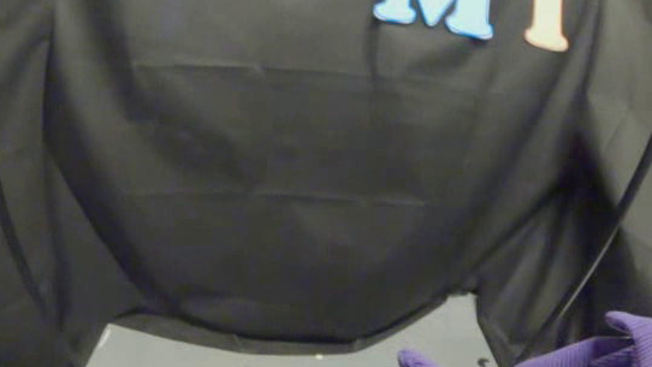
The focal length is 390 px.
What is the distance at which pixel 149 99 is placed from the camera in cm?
93.5

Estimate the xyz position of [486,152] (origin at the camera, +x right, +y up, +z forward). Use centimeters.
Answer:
(48.8, 11.4, 109.9)

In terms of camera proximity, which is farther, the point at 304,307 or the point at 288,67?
the point at 304,307

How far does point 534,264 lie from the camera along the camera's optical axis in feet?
4.024

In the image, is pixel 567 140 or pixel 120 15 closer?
pixel 120 15

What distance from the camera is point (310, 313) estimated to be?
1.156 m

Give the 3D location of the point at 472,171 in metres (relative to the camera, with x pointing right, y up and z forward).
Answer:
(0.445, 0.046, 1.114)

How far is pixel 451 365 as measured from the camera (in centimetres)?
99.7

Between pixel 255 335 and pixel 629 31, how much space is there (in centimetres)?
169.5

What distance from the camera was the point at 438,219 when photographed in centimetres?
114.2

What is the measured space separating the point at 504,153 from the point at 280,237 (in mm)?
757

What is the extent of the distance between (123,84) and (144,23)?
7.66 inches

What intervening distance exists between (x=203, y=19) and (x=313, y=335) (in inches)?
43.93

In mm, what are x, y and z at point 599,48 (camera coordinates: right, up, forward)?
(907, 545, 988)

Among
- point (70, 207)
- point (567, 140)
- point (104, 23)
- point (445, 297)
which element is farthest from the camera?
point (445, 297)

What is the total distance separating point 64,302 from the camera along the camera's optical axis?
0.897 meters

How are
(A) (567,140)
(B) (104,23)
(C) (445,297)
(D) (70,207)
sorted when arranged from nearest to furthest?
1. (B) (104,23)
2. (D) (70,207)
3. (A) (567,140)
4. (C) (445,297)

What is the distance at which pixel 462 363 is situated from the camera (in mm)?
1004

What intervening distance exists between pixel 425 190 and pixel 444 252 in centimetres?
26.3

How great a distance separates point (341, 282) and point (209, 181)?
0.523 meters

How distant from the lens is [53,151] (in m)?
0.906

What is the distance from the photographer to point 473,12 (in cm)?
95.6

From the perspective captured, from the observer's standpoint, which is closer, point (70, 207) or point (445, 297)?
point (70, 207)
